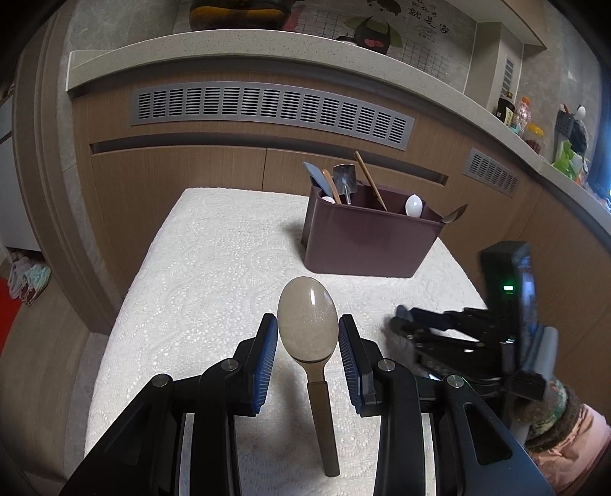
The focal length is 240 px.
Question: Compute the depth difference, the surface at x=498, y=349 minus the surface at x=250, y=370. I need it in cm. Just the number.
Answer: 4.0

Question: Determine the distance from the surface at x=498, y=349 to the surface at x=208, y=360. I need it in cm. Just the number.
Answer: 24.2

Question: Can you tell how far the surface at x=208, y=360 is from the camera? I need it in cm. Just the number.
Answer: 19.1

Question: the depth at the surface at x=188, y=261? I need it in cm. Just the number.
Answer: 28.1

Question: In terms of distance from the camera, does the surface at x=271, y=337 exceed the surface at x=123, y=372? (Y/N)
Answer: N

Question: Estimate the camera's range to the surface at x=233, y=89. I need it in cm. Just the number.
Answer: 33.3

